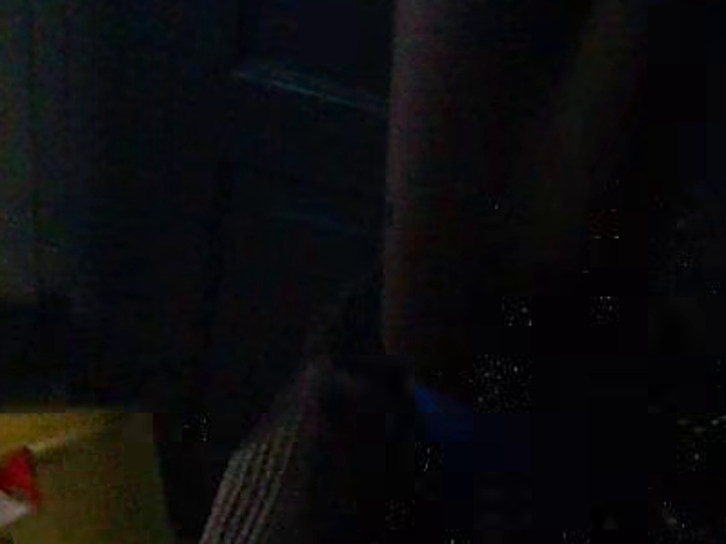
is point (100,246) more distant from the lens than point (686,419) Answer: Yes
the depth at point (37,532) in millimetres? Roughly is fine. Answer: 634 mm.
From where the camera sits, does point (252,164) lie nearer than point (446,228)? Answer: No
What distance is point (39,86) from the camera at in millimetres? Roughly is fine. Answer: Depth: 544 mm.
